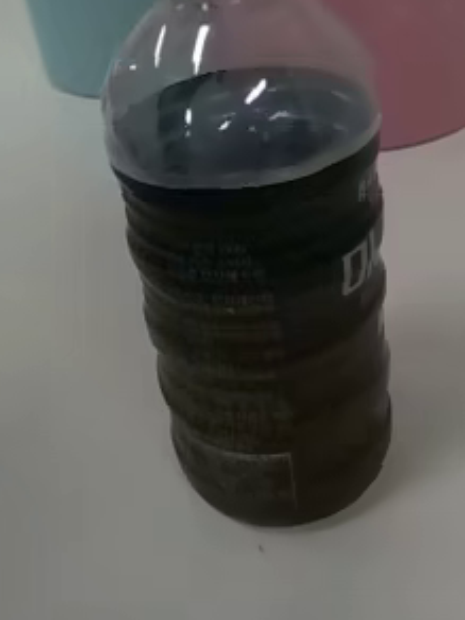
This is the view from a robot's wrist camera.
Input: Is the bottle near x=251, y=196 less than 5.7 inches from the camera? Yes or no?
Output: No
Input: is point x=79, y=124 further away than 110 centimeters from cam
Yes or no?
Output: No
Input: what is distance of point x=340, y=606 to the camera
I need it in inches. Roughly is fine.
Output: 9
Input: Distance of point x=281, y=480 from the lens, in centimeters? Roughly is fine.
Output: 24
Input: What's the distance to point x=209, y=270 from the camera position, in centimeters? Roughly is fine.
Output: 20
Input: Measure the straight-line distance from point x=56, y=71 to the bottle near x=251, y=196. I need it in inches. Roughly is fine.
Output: 16
